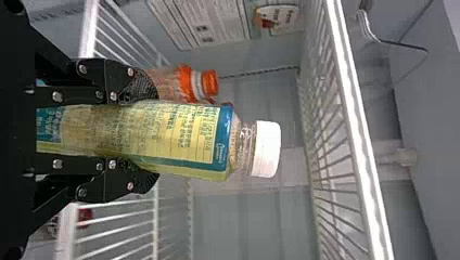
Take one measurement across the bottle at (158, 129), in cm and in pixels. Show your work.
True size ≈ 4.7 cm
Edge pixels: (155, 171), (161, 101)
Apparent size = √((161 − 155)² + (171 − 101)²) = 70 px
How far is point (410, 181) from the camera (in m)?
0.476
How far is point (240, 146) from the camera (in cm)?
15.5
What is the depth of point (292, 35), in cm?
44.8
